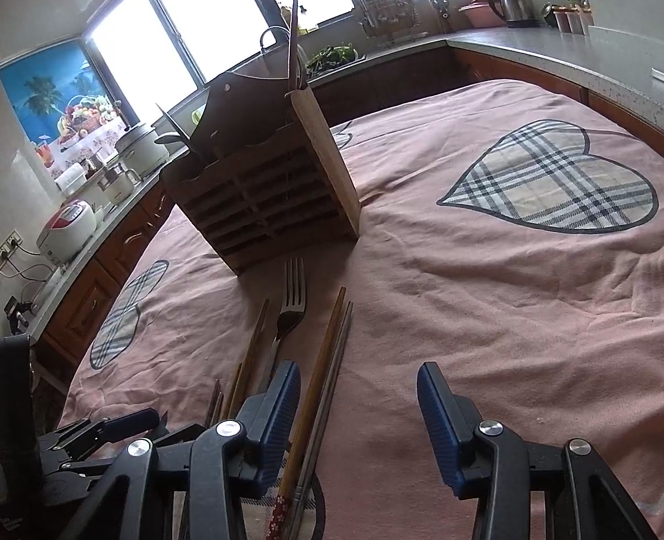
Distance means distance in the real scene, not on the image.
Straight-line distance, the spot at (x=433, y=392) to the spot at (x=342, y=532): 95 mm.
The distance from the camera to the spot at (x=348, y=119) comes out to 1268 mm.
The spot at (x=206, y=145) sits 285 mm from the camera.
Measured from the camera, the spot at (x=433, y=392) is 90 mm away.
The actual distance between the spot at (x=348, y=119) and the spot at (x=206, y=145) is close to 1132 mm.
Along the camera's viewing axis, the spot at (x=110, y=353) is 340 mm out.
